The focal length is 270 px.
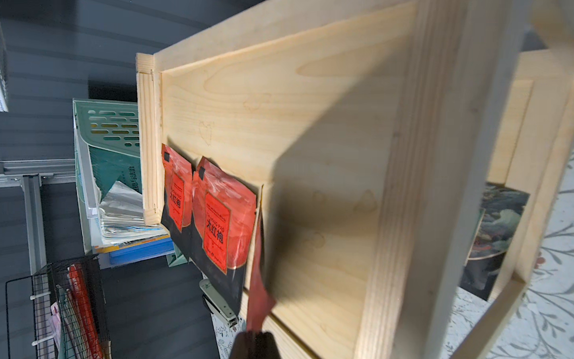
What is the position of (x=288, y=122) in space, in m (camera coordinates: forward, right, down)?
(0.138, 0.000, -0.027)

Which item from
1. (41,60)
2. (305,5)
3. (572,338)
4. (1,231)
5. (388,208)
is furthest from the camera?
(1,231)

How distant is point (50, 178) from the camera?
621 millimetres

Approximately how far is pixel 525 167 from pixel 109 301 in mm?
800

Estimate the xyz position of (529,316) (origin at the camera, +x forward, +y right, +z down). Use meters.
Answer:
(0.248, 0.204, 0.110)

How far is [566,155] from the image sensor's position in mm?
217

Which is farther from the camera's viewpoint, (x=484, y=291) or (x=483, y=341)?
(x=484, y=291)

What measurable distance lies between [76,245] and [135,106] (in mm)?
398

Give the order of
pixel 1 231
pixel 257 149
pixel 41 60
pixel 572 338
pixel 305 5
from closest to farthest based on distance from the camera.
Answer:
pixel 305 5 → pixel 257 149 → pixel 572 338 → pixel 41 60 → pixel 1 231

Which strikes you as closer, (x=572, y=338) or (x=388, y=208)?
(x=388, y=208)

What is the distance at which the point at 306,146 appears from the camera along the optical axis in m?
0.131

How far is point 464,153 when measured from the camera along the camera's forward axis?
0.246ft

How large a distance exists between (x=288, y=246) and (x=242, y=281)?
0.056 m

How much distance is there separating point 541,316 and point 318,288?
23.1cm

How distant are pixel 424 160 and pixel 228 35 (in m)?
0.140

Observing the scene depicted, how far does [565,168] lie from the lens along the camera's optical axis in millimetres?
219

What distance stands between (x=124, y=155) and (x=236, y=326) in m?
0.447

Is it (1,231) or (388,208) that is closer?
(388,208)

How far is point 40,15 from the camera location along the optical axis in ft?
1.088

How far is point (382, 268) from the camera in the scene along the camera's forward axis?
0.102 metres

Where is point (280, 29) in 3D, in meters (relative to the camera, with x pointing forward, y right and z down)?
(0.136, -0.004, -0.069)

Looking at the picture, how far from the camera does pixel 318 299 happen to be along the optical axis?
131 millimetres

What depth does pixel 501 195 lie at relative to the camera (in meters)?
0.236
